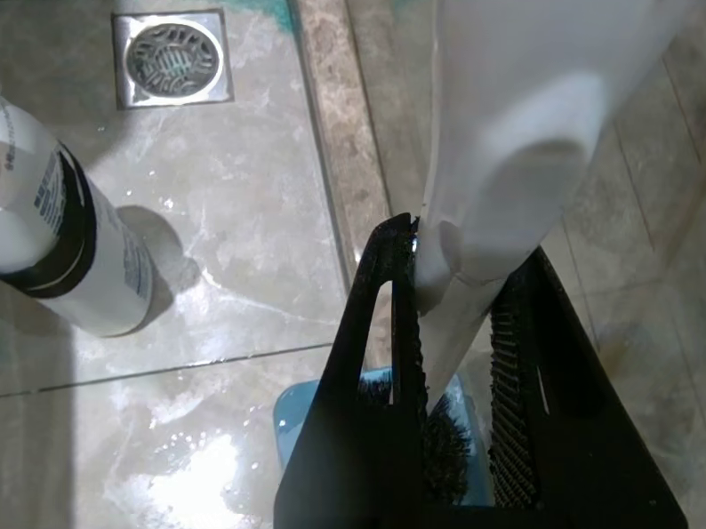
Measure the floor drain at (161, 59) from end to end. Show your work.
Actual size ~ 9.7 cm
Endpoints: (116, 62), (225, 55)
Apparent size = sqrt((225 - 116)**2 + (62 - 55)**2) = 109 px
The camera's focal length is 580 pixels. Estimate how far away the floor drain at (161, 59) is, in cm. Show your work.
Depth = focal length * actual size / apparent size = 580 * 9.7 / 109 = 51.6 cm
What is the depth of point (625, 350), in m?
0.502
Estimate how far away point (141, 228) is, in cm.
48.0
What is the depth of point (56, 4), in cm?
52.8
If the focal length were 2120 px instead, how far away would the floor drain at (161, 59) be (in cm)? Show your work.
Depth = focal length * actual size / apparent size = 2120 * 9.7 / 109 = 188.7 cm
